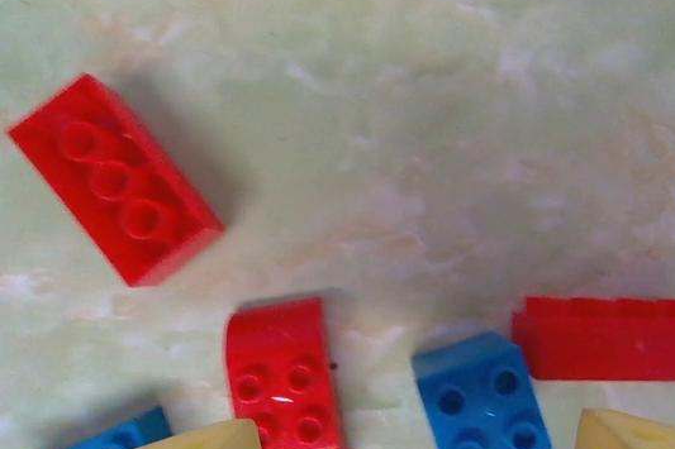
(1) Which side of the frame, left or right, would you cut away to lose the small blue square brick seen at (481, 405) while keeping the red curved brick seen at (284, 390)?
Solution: right
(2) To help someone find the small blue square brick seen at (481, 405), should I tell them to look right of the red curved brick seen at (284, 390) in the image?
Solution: yes
